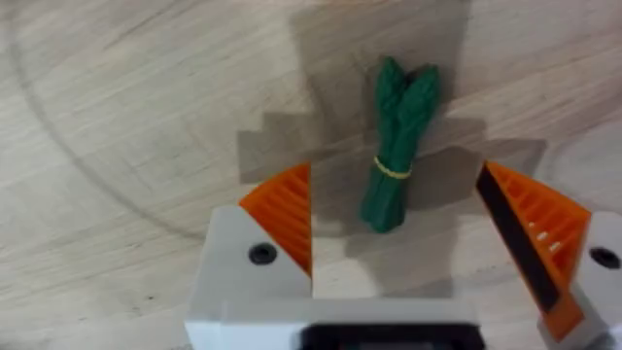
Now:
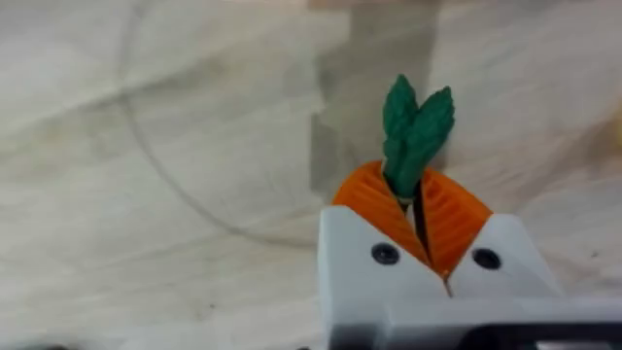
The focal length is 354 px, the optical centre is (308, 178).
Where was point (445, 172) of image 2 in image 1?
[459, 104]
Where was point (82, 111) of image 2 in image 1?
out of view
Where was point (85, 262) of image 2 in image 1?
out of view
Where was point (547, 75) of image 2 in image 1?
out of view
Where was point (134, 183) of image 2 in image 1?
out of view
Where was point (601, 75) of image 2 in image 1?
out of view
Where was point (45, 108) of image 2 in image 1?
out of view
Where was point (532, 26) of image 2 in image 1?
out of view
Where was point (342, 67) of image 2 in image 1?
out of view
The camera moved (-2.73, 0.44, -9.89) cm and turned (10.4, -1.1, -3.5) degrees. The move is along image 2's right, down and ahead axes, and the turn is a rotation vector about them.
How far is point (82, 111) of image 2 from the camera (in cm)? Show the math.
In image 1: out of view, so can't triangulate
Depth by eye ≈ 29.6 cm
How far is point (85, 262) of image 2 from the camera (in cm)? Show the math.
In image 1: out of view, so can't triangulate
Depth by eye ≈ 33.9 cm
